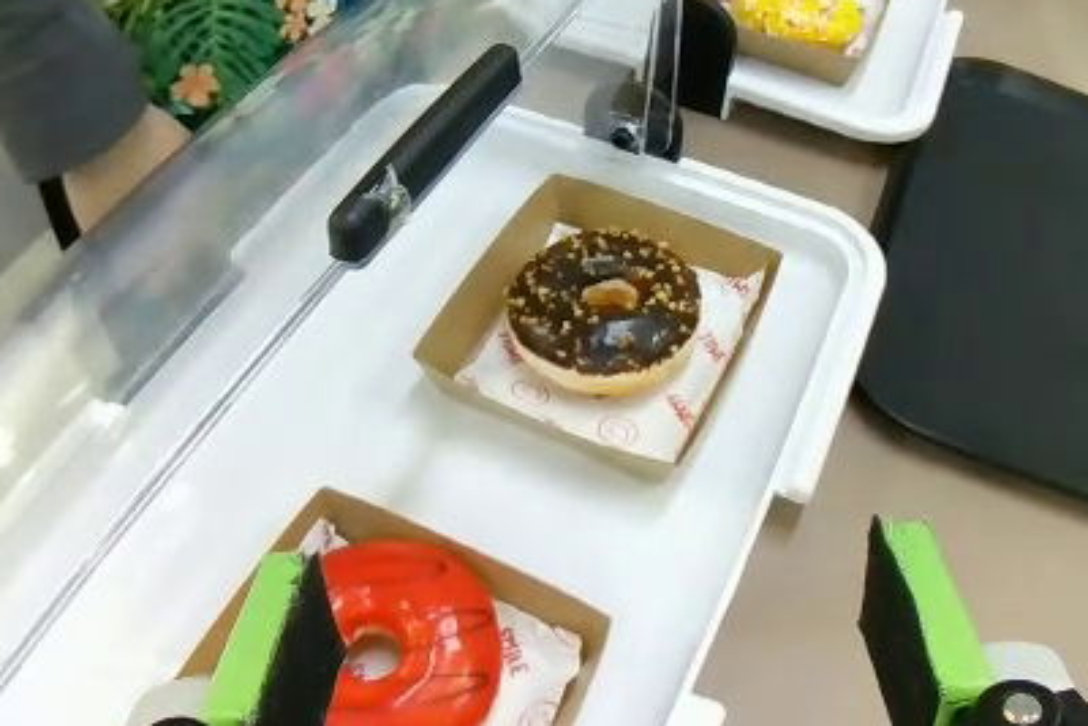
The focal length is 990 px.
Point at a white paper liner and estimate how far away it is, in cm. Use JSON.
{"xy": [648, 425], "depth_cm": 44.4}
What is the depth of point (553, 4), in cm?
34.8
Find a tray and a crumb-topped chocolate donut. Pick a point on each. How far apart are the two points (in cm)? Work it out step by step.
Tray: at (1073, 333), depth ≈ 49.2 cm
Crumb-topped chocolate donut: at (607, 303), depth ≈ 46.4 cm
Gap across the image ≈ 26.3 cm
Depth gap = 49.2 - 46.4 = 2.8 cm
Straight-line distance = √(gap across the image² + depth gap²) = √(26.3² + 2.8²) = 26.4 cm
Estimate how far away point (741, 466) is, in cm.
42.9
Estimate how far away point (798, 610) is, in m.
0.387
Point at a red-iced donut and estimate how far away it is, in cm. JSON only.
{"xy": [401, 591], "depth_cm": 34.9}
